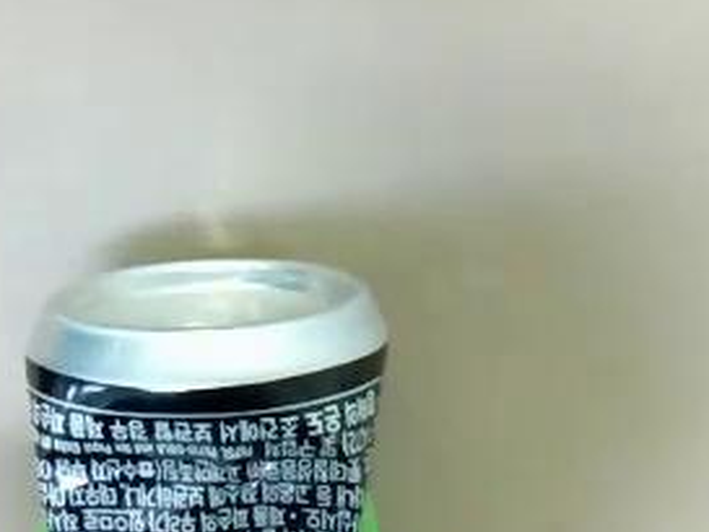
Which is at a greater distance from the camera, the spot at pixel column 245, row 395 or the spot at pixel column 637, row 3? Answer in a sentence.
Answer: I think the spot at pixel column 637, row 3.
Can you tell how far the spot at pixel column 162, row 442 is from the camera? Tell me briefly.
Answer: Depth: 11.0 cm.
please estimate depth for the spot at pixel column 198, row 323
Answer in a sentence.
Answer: Its depth is about 11.2 cm.
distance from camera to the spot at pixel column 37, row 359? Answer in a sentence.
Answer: Its depth is about 11.2 cm.
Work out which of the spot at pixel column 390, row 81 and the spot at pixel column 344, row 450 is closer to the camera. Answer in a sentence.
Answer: The spot at pixel column 344, row 450 is in front.
